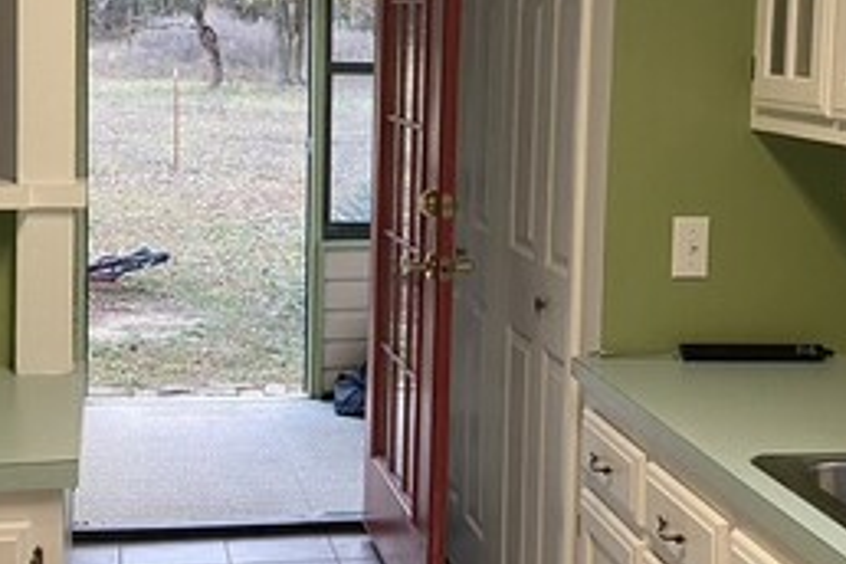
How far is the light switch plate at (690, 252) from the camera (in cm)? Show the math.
Edge pixels: (690, 215), (689, 280)
True span: about 12.0 cm
Apparent span = sqrt((690 - 689)^2 + (280 - 215)^2) = 65 px
Focal length: about 1600 px
Depth = focal length * true span / apparent span = 1600 * 12.0 / 65 = 295.4 cm
